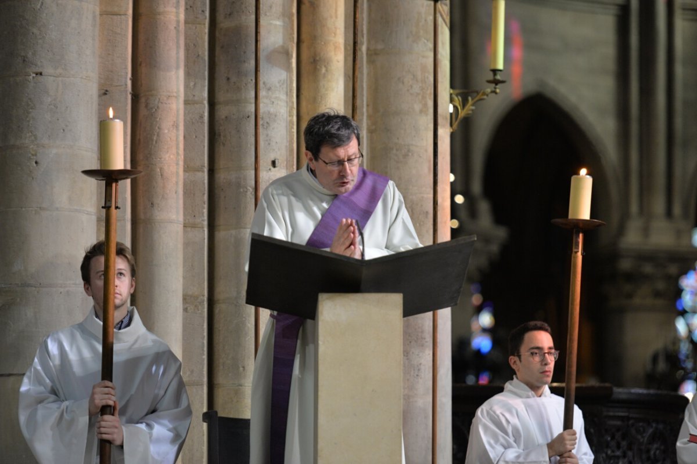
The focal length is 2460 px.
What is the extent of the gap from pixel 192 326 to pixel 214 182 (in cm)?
79

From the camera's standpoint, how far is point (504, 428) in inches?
411

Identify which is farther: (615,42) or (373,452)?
(615,42)

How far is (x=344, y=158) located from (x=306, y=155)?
1.14 feet

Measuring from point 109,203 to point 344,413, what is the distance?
1.24 metres

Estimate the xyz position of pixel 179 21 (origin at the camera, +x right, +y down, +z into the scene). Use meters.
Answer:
(-0.81, -1.01, 11.75)

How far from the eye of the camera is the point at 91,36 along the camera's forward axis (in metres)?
9.96

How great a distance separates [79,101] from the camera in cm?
974

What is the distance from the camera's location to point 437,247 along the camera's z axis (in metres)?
7.24

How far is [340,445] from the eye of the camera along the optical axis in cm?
715

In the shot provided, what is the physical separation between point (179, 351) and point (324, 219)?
2878 mm

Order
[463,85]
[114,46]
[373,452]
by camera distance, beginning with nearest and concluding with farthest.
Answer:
[373,452] → [114,46] → [463,85]

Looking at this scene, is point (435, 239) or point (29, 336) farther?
point (435, 239)

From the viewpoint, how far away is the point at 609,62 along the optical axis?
111ft

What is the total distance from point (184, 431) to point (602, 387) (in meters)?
7.43

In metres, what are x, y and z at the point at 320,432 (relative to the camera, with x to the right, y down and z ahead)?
(-0.08, 0.58, 7.14)

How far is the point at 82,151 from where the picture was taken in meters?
9.72

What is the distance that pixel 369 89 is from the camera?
15.1 metres

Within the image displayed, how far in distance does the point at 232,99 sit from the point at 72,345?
3.69 metres

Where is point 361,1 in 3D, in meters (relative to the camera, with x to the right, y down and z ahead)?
(0.08, -1.39, 14.83)

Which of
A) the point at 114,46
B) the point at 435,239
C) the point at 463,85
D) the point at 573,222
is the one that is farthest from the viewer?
the point at 463,85

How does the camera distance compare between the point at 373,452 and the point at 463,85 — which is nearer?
the point at 373,452

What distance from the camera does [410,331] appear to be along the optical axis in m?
14.6
